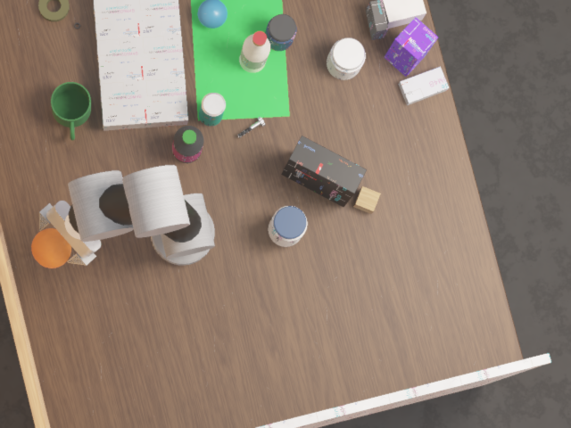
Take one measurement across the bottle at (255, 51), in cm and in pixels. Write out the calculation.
True size ≈ 5.7 cm
Opposite edges: (243, 47), (267, 56)
Apparent size = √((267 − 243)² + (56 − 47)²) = 26 px
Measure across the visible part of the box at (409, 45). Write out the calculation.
True size ≈ 7.2 cm
Opposite edges: (398, 35), (422, 57)
Apparent size = √((422 − 398)² + (57 − 35)²) = 33 px
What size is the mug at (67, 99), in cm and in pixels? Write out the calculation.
True size ≈ 9.8 cm
Opposite edges: (57, 86), (84, 122)
Apparent size = √((84 − 57)² + (122 − 86)²) = 45 px
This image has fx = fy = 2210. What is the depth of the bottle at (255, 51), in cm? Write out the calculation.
Depth = focal length × true size / apparent size = 2210 × 5.7 / 26 = 484.5 cm
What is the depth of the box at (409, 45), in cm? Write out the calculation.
Depth = focal length × true size / apparent size = 2210 × 7.2 / 33 = 482.2 cm
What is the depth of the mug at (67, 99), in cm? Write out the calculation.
Depth = focal length × true size / apparent size = 2210 × 9.8 / 45 = 481.3 cm
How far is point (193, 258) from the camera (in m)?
4.880
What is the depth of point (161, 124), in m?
4.920
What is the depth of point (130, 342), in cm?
487.9
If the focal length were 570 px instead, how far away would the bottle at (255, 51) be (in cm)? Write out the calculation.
Depth = focal length × true size / apparent size = 570 × 5.7 / 26 = 125.0 cm
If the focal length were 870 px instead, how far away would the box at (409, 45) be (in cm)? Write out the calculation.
Depth = focal length × true size / apparent size = 870 × 7.2 / 33 = 189.8 cm
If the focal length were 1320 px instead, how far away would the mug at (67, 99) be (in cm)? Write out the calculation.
Depth = focal length × true size / apparent size = 1320 × 9.8 / 45 = 287.5 cm
